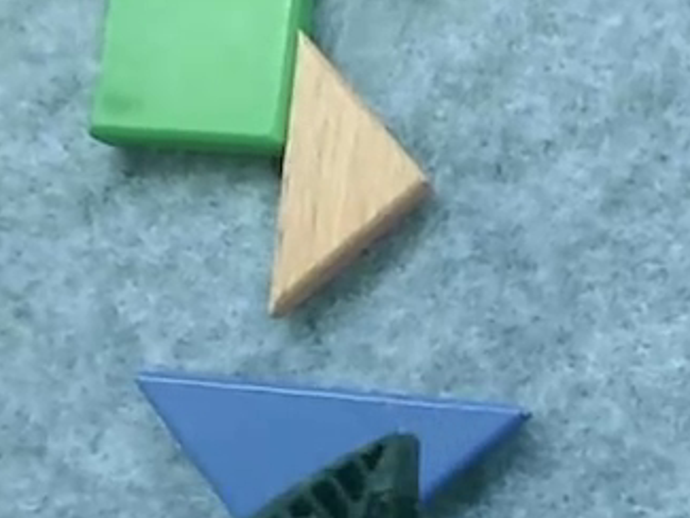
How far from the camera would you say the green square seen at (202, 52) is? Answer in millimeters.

170

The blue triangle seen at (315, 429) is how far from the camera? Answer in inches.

6.1

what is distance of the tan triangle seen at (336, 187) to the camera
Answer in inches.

6.3

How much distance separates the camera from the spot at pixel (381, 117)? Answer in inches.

6.7

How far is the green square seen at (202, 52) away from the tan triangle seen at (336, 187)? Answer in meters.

0.034

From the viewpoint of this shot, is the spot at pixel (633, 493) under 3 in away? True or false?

false

